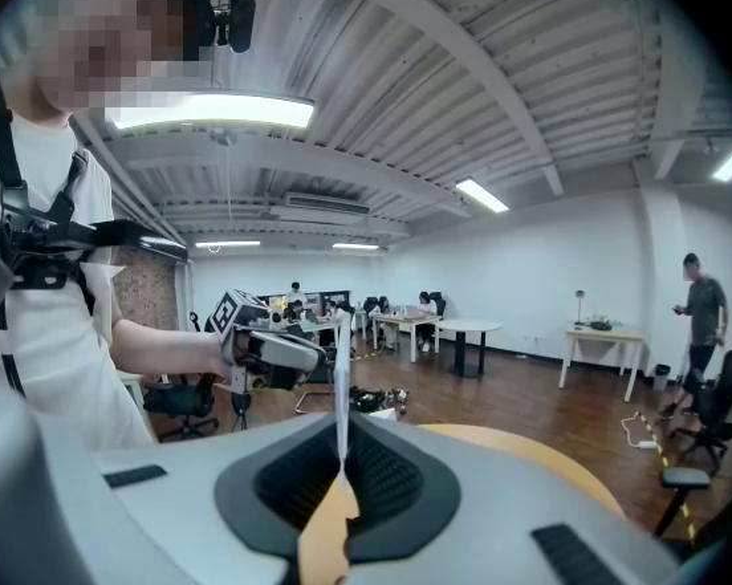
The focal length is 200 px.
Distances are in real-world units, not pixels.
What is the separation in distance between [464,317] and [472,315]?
20.7 centimetres

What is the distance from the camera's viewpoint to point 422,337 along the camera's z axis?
4395 mm

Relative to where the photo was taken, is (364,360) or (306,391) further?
(364,360)

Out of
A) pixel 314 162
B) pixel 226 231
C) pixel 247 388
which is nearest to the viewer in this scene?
pixel 247 388

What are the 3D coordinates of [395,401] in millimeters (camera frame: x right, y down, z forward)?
(393, 1336, 2267)

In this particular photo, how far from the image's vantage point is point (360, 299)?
6628mm

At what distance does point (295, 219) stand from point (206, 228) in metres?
2.575

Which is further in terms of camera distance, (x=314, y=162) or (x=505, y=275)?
(x=505, y=275)

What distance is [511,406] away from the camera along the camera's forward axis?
6.163ft

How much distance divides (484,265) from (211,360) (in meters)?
4.484

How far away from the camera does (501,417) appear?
5.694 feet

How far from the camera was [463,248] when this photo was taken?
4156 millimetres

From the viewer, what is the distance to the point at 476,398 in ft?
7.150

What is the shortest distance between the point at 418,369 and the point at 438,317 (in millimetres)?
1235

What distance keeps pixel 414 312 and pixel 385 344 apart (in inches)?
53.29

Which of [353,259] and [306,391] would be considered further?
[353,259]

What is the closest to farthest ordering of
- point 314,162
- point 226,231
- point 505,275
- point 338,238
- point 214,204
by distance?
point 314,162 < point 214,204 < point 505,275 < point 226,231 < point 338,238

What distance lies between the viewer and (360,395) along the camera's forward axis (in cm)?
230.0

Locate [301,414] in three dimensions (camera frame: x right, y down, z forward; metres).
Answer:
(-0.735, 1.441, 2.022)

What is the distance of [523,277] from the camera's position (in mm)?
3198

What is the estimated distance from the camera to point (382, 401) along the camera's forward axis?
7.379 feet

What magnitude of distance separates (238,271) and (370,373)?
4290mm

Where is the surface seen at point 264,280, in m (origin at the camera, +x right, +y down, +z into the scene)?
(-2.800, -0.362, 5.100)
